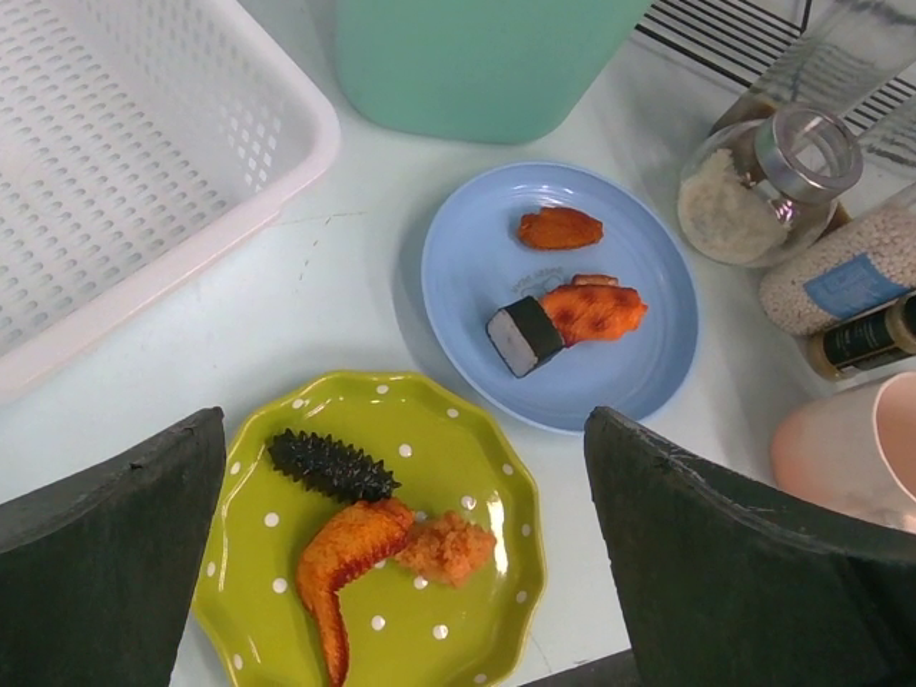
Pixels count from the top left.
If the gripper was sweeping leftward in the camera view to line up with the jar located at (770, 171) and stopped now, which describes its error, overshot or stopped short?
Overshot.
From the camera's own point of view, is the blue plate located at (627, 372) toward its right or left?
Right.
